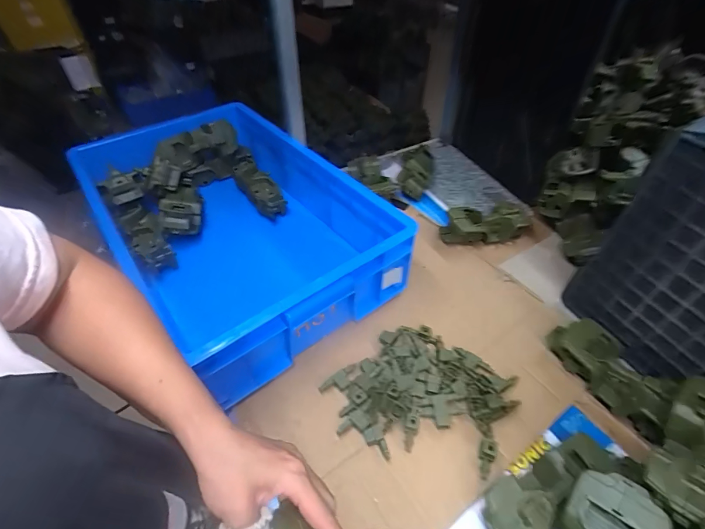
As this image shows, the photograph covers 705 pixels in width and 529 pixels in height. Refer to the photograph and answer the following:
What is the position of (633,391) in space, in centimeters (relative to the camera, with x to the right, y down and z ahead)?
(38.4, 17.4, 49.4)

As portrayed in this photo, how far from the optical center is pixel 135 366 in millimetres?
282

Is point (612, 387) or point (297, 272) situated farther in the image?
point (297, 272)

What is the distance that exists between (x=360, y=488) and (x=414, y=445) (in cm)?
9.1

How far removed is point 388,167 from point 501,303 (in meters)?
0.49

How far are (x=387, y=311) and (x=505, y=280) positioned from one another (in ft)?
0.78

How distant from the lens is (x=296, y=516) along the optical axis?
268 millimetres

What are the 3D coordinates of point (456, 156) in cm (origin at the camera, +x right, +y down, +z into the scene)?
(29.7, -30.7, 103.1)

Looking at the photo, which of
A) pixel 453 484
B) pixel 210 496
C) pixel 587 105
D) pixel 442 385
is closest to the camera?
pixel 210 496

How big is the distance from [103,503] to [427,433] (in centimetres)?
41.3

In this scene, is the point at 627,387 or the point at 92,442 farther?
the point at 627,387

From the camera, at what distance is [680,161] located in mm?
411

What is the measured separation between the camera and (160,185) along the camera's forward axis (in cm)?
74.6

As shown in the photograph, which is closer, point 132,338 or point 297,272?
point 132,338

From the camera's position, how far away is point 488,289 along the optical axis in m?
0.68

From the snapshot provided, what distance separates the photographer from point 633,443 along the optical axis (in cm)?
49.4

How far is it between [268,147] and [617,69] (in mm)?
743

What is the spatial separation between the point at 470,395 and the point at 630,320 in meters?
0.26

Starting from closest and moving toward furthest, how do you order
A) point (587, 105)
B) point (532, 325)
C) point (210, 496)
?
point (210, 496) < point (532, 325) < point (587, 105)

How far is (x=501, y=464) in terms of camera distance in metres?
0.48

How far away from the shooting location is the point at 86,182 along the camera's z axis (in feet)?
2.16

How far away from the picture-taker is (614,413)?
0.50 meters

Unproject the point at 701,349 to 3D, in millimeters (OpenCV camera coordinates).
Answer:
(445, 108, 460)
